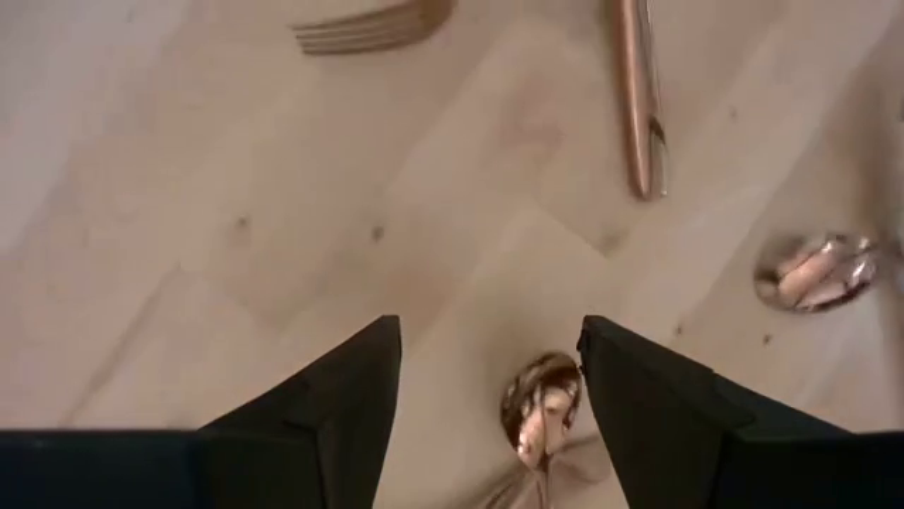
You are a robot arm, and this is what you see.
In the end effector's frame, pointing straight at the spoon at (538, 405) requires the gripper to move down.
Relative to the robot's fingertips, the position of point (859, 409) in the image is lower.
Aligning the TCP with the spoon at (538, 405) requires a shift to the right.
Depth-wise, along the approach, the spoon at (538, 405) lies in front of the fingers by 6.1 cm.
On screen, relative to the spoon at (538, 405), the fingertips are higher.
